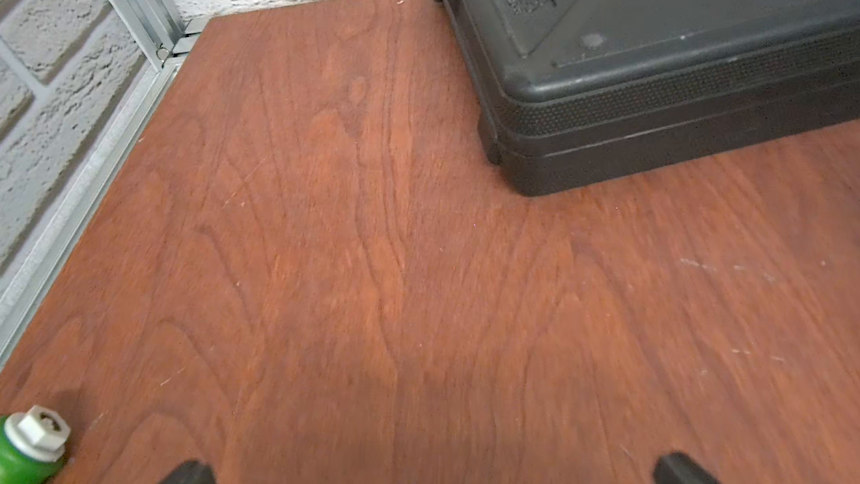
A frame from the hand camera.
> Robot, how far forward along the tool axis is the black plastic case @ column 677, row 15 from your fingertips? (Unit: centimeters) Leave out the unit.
13.6
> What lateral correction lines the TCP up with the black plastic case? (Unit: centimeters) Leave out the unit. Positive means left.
-9.7
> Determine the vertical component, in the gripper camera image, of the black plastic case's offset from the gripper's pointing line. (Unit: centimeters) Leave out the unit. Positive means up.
7.0
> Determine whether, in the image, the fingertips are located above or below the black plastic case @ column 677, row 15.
below
